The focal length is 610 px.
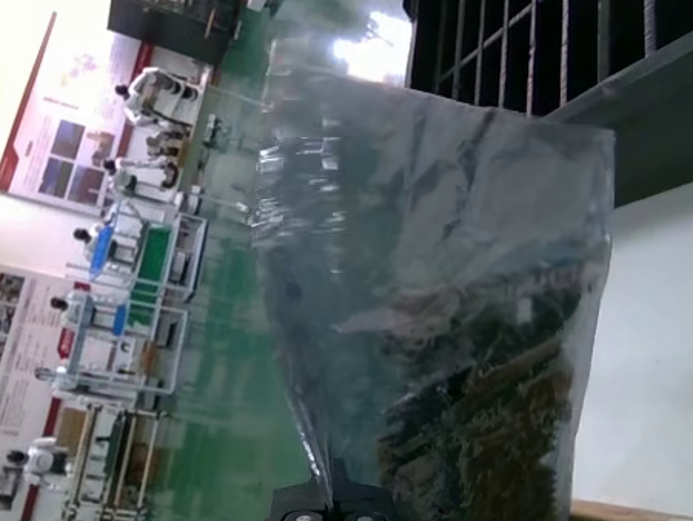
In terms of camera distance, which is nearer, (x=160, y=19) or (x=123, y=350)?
(x=123, y=350)

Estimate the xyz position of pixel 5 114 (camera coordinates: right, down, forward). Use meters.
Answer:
(-4.398, -1.879, 7.448)

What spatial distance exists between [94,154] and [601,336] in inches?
322.27

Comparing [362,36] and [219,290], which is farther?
[219,290]

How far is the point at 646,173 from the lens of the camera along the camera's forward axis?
0.50 meters

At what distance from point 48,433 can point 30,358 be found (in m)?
0.93

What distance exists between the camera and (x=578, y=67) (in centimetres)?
48.4

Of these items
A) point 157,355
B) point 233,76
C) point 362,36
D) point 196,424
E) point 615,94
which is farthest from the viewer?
point 233,76

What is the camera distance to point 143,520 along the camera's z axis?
6.08 meters

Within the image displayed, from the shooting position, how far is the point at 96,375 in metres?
6.48

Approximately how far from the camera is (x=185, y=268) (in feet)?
23.16

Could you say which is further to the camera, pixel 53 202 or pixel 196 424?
pixel 53 202

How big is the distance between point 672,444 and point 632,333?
0.311 ft

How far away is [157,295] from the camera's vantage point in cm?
667.8

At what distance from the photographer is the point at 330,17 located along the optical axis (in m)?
4.21

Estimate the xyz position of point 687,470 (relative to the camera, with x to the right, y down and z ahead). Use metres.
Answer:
(0.242, 0.150, 0.445)

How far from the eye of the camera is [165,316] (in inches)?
268.16

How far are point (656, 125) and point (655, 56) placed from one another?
0.216 ft

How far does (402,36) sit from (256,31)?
4401mm

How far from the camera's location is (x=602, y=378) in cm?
53.4

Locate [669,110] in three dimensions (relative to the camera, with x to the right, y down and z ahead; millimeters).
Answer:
(213, -100, 413)

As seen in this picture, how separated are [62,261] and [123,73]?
2.73m

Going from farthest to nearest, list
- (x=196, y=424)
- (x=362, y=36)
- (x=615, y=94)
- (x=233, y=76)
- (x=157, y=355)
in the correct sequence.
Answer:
(x=233, y=76) > (x=157, y=355) > (x=196, y=424) > (x=362, y=36) > (x=615, y=94)
